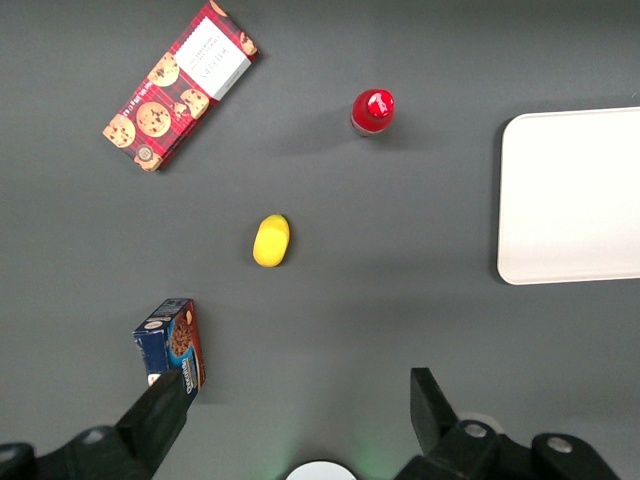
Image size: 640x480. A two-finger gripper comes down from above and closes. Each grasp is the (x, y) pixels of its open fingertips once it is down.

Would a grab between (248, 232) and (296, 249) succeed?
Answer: Yes

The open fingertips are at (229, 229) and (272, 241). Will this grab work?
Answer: No

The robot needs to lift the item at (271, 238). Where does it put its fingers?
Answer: [[252, 233], [294, 246]]

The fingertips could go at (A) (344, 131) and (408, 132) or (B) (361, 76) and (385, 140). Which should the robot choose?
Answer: B

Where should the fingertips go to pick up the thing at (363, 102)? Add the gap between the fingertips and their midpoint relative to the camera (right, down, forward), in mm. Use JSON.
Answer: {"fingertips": [[356, 88], [390, 132]], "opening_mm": 60, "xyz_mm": [56, -150, 432]}

